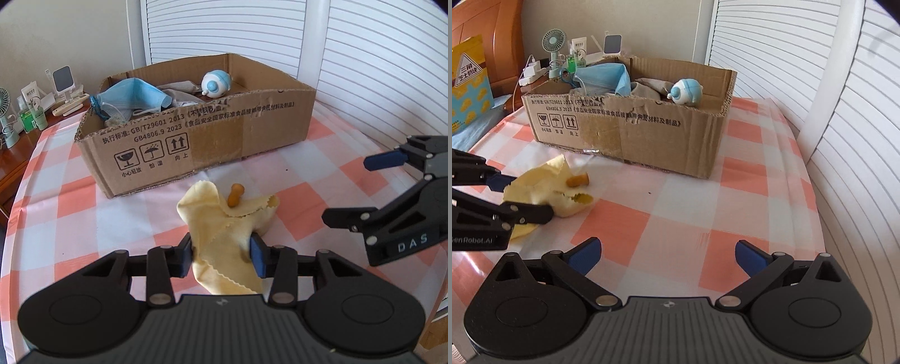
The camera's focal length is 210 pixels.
(1) hey which is further back, point (268, 169) or the open cardboard box @ (224, 134)
Solution: Point (268, 169)
(2) The blue-and-white round toy @ (216, 84) — depth?
Solution: Approx. 29.7 cm
(3) Less than 20 cm from the camera: is that where the pale yellow cloth @ (221, 224) is?
Solution: Yes
(4) Can you estimate how far the blue-and-white round toy @ (216, 84) is from the blue face mask @ (134, 95)?
Solution: Approx. 12.8 cm
(5) Compute the depth of the blue face mask @ (134, 95) in camera coordinates.
Solution: Approx. 28.1 cm
